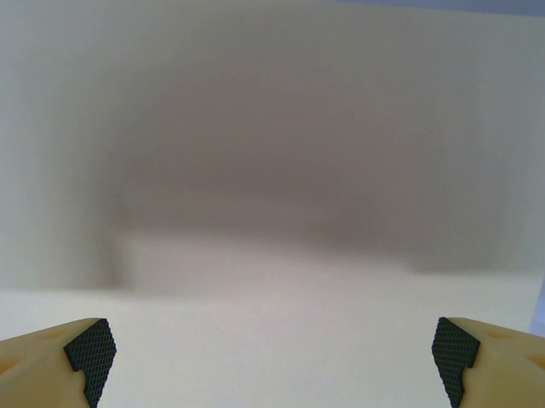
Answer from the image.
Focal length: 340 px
The Euclidean distance from the spot at (31, 83) to the pale paper near (273, 171) measures 2.8 in.
Along the camera's viewing axis, the pale paper near (273, 171) is 3.9 in out.
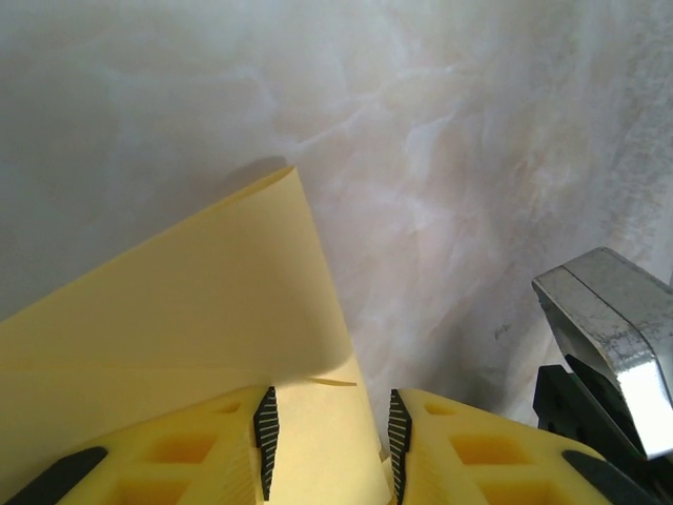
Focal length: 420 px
The Euclidean distance from the spot at (431, 56) to the spot at (28, 450) measures 4.5 in.
Along the camera's viewing axis, the spot at (28, 450) is 2.5 in out.
